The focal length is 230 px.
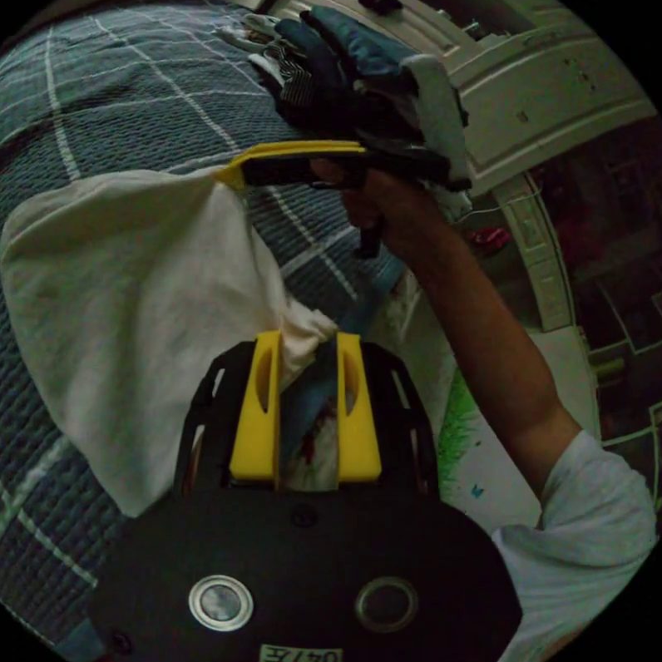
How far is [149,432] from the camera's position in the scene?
0.12 meters

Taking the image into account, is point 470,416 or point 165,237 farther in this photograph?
point 470,416

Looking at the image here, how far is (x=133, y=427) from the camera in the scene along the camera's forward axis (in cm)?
11.0

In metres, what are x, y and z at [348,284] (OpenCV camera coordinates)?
(0.023, -0.061, 0.304)

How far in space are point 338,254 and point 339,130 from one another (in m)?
0.32

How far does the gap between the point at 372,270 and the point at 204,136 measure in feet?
1.02

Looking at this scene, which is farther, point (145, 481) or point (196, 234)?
point (196, 234)

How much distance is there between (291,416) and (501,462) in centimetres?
115.6

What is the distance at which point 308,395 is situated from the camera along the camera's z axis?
0.22 metres

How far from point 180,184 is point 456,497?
1.32 metres

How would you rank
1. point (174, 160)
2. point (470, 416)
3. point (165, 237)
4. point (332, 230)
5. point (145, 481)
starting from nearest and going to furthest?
point (145, 481), point (165, 237), point (174, 160), point (332, 230), point (470, 416)

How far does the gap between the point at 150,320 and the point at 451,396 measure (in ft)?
4.98

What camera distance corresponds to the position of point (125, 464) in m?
0.10

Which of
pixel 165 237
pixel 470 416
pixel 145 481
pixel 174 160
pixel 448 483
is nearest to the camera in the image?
pixel 145 481

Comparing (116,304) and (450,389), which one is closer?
(116,304)

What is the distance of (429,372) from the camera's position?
1412mm

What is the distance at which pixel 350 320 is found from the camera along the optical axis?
0.29 m

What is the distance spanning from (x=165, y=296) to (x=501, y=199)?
1320 millimetres

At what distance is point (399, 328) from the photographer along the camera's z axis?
39.1 centimetres

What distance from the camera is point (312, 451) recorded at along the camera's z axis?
0.22m

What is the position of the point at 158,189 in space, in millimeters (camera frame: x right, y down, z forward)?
(-129, -110, 128)

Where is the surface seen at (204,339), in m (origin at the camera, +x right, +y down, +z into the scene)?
(-0.096, 0.006, 0.161)

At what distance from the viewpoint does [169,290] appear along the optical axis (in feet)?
0.48
